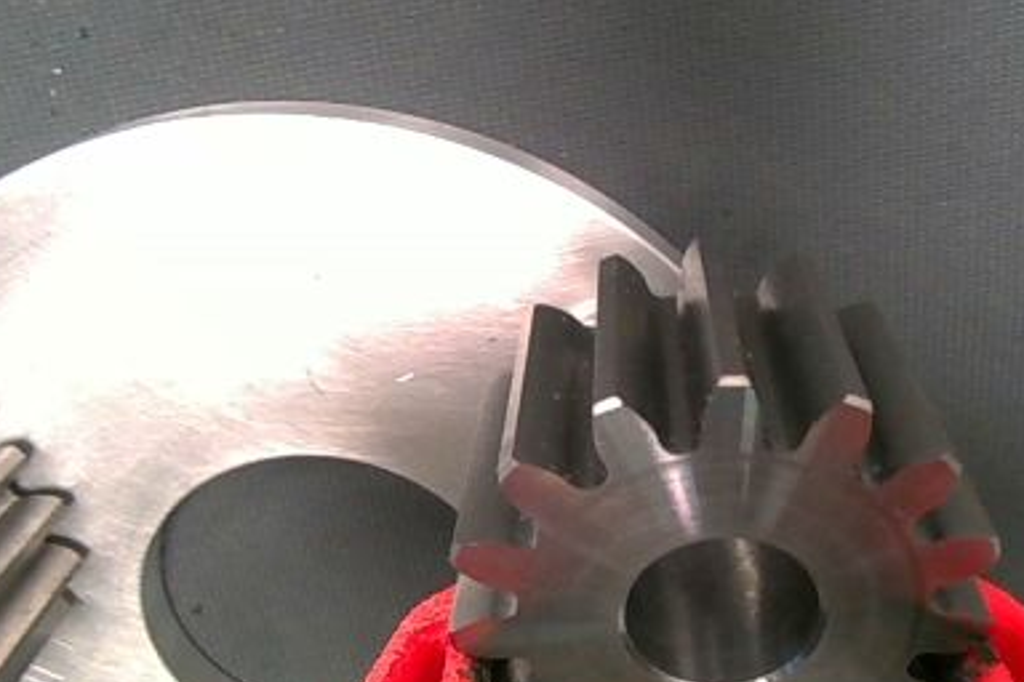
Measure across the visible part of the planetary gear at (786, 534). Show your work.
True size ≈ 4.0 cm
Endpoints: (471, 493), (992, 562)
Size in pixels = √((992 − 471)² + (562 − 493)²) = 526 px
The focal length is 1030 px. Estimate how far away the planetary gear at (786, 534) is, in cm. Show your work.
Distance = focal length × true size / size in pixels = 1030 × 4.0 / 526 = 7.8 cm
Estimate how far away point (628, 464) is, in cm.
7.3
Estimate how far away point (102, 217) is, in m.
0.116
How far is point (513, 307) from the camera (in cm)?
12.2
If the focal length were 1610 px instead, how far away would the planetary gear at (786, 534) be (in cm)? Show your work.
Distance = focal length × true size / size in pixels = 1610 × 4.0 / 526 = 12.2 cm
